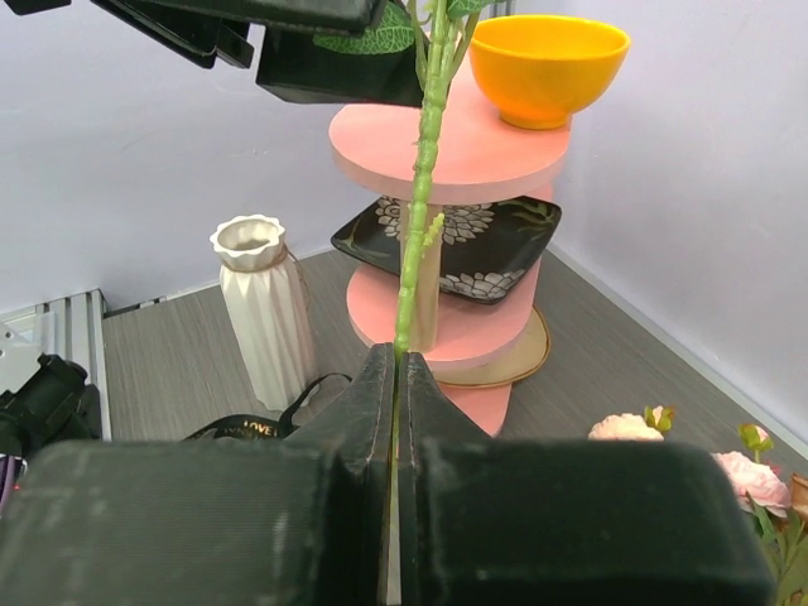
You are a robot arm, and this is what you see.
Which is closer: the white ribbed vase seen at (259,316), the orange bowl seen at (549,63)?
the orange bowl
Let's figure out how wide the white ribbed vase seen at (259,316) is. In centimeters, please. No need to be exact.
around 8 cm
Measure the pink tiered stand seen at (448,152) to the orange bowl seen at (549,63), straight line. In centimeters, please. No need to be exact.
around 8 cm
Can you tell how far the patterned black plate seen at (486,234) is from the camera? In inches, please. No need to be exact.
around 21 in
